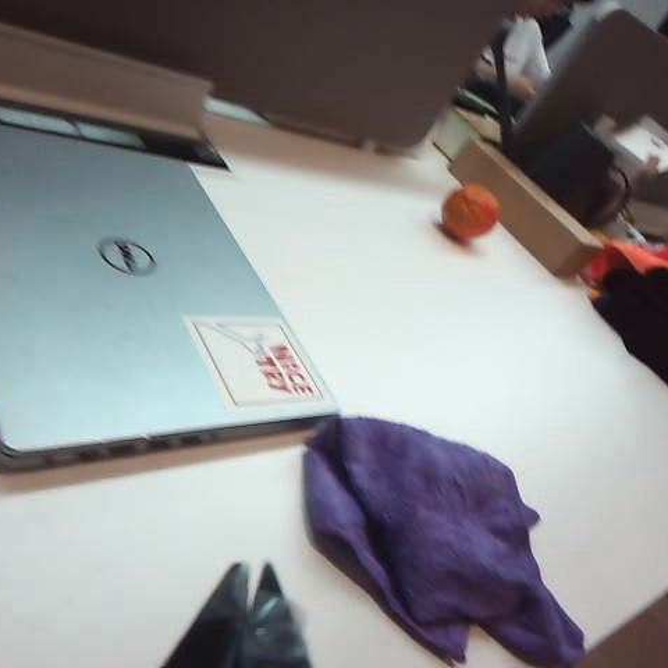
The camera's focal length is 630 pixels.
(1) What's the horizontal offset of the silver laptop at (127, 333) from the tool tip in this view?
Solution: Left by 11.6 cm
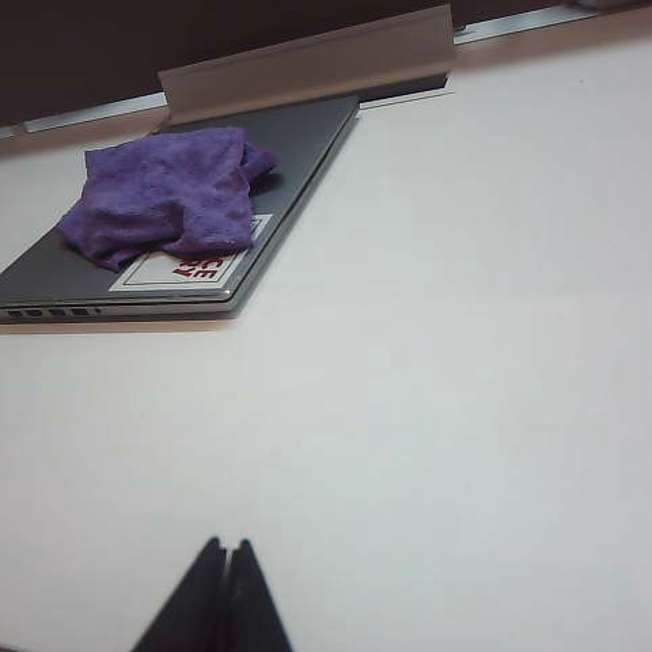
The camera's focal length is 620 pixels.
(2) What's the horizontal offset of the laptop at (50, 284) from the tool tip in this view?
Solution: Left by 17.4 cm
